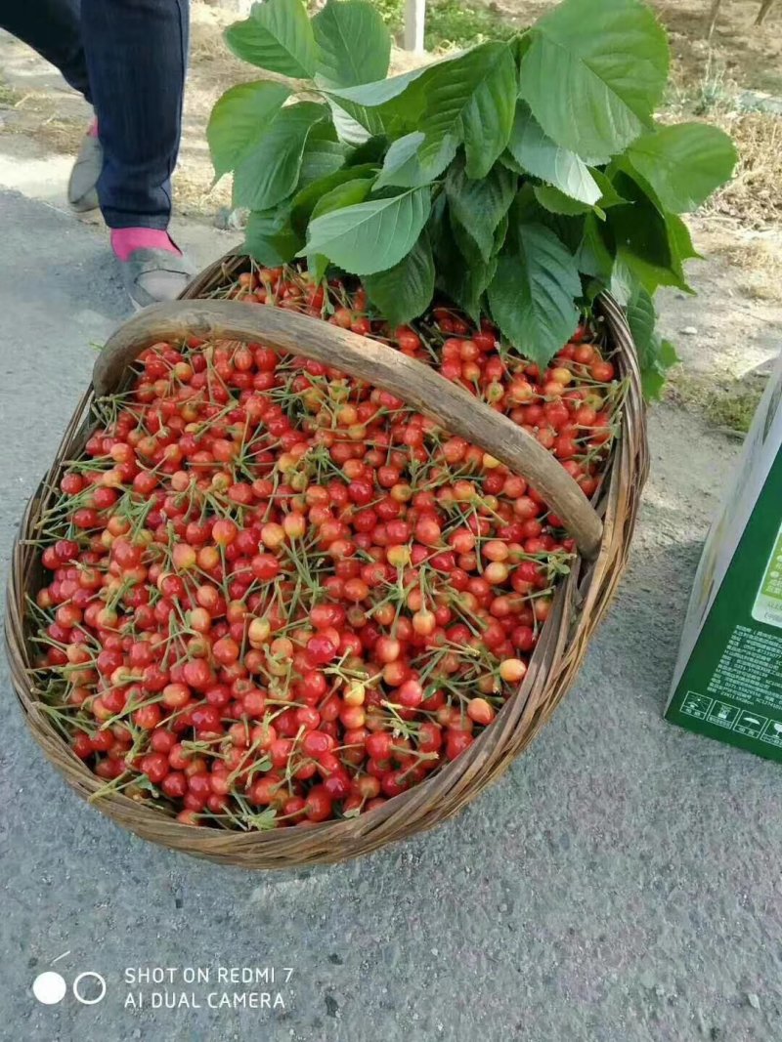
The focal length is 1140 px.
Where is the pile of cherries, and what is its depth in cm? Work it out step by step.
Pixel: (301, 563)
Edges: (67, 739), (597, 347)
Span in pixels = √((597 − 67)² + (739 − 347)²) = 659 px
Physical span ≈ 49.0 cm
Depth = focal length × physical span ÷ span in pixels = 1140 × 49.0 ÷ 659 = 84.8 cm
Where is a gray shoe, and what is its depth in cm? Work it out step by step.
Pixel: (86, 175)
Edges: (79, 213), (92, 135)
Span in pixels = √((92 − 79)² + (213 − 135)²) = 79 px
Physical span ≈ 11.2 cm
Depth = focal length × physical span ÷ span in pixels = 1140 × 11.2 ÷ 79 = 161.6 cm
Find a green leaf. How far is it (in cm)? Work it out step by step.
Pixel: (535, 293)
Edges: (534, 224), (537, 363)
Span in pixels = √((537 − 534)² + (363 − 224)²) = 139 px
Physical span ≈ 11.0 cm
Depth = focal length × physical span ÷ span in pixels = 1140 × 11.0 ÷ 139 = 90.2 cm
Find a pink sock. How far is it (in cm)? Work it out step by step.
Pixel: (141, 241)
Edges: (111, 241), (181, 250)
Span in pixels = √((181 − 111)² + (250 − 241)²) = 71 px
Physical span ≈ 8.6 cm
Depth = focal length × physical span ÷ span in pixels = 1140 × 8.6 ÷ 71 = 138.1 cm
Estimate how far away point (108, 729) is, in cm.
82.0
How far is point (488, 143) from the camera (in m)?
0.79
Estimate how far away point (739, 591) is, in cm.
90.6
